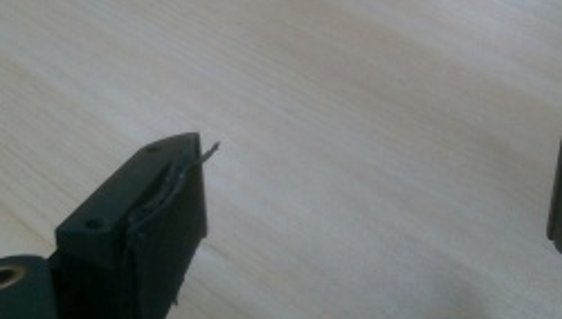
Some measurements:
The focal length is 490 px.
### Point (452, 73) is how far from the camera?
The camera is 6.2 in from point (452, 73).

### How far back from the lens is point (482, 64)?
Roughly 6.3 in from the viewpoint.

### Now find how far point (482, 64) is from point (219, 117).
Looks like 3.6 in.

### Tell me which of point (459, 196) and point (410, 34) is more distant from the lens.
The farther one is point (410, 34).

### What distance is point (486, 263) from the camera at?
Roughly 5.1 in from the viewpoint.

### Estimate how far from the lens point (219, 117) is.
About 6.2 in from the camera.

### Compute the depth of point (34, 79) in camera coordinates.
The camera is 6.7 in from point (34, 79).

